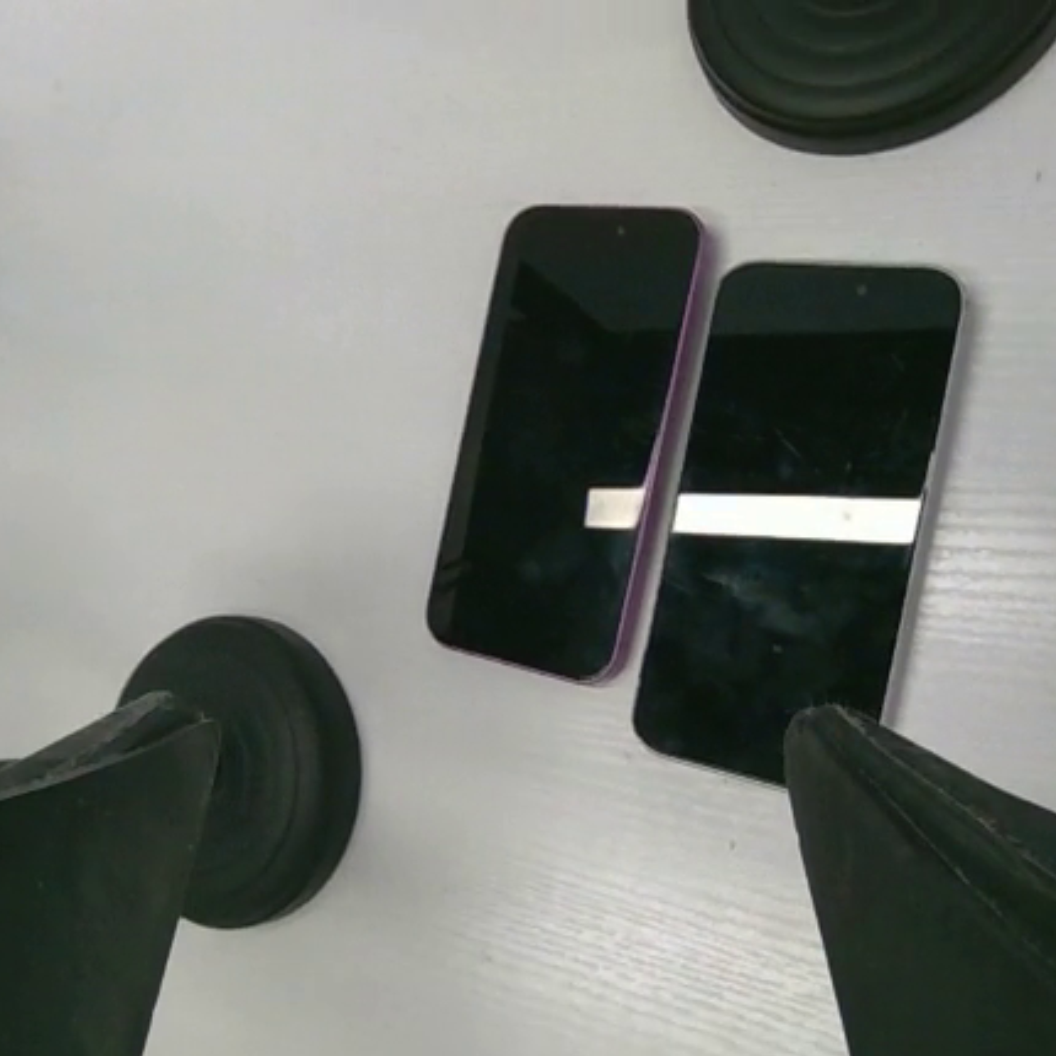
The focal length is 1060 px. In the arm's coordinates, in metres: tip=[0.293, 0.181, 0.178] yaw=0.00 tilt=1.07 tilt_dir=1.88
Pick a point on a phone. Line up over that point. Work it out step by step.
Phone: pixel (531, 600)
Spot straight below the gripper: (797, 715)
Error right in the image ≈ -0.080 m
Error up in the image ≈ 0.035 m
Image right, in the arm's axes = (cos(yaw), sin(yaw)) = (cos(0.00), sin(0.00)) = (1.000, 0.000)
Image up, in the arm's axes = (-sin(yaw), cos(yaw)) = (0.000, 1.000)
Move = error right × image right + error up × image up = -0.080 × (1.000, 0.000) + 0.035 × (0.000, 1.000) = (-0.080, 0.035) m
Target = tip + move = (0.293, 0.181) + (-0.080, 0.035) = (0.213, 0.216) m
Length of the move = √((-0.080)² + 0.035²) = 0.087 m
Lined up before moving (within 0.02 m)? 0.087 ≥ 0.02, so no
